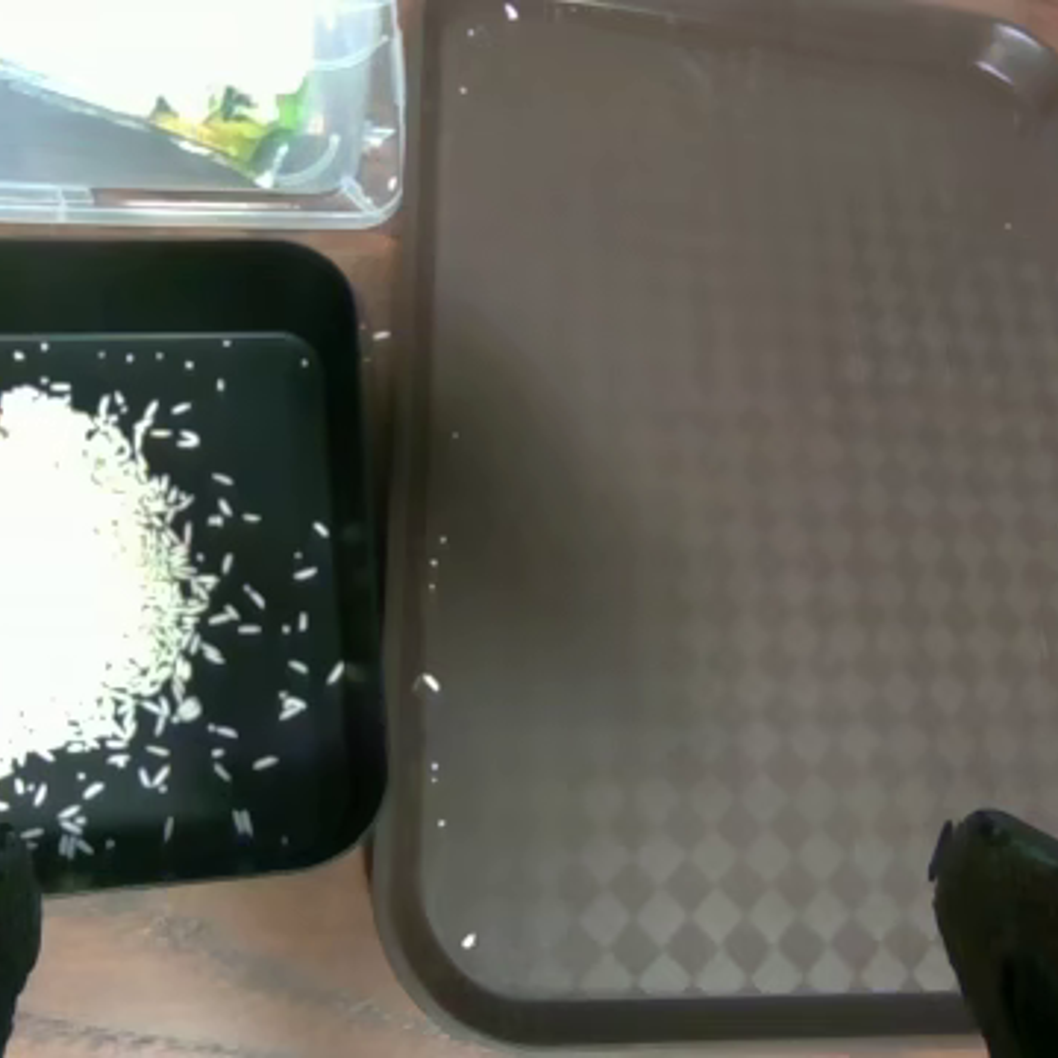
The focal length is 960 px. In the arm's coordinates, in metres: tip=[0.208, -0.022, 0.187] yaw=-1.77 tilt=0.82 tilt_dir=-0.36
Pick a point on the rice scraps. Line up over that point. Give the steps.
Rice scraps: pixel (4, 574)
Where the gripper would land: (355, 878)
Offset right in the image ~ -0.110 m
Offset up in the image ~ 0.084 m
Image right, in the arm's axes = (cos(yaw), sin(yaw)) = (cos(-1.77), sin(-1.77)) = (-0.198, -0.980)
Image up, in the arm's axes = (-sin(yaw), cos(yaw)) = (0.980, -0.198)
Move = offset right * image right + offset up * image up = -0.110 * (-0.198, -0.980) + 0.084 * (0.980, -0.198) = (0.104, 0.091) m
Goal = tip + move = (0.208, -0.022) + (0.104, 0.091) = (0.312, 0.069) m
Length of the move = sqrt(0.104**2 + 0.091**2) = 0.138 m
Lined up before the move (within 0.02 m)? 0.138 >= 0.02, so no
